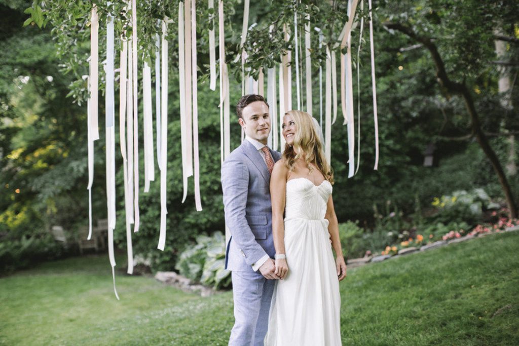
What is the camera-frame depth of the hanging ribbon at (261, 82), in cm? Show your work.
Edge pixels: (261, 68), (261, 95)
Actual span parallel to the image plane ≈ 17.6 cm
Span in the image = 95 − 68 = 27 px
Focal length ≈ 450 px
Distance = focal length × actual span / span in the image = 450 × 17.6 / 27 = 293.3 cm
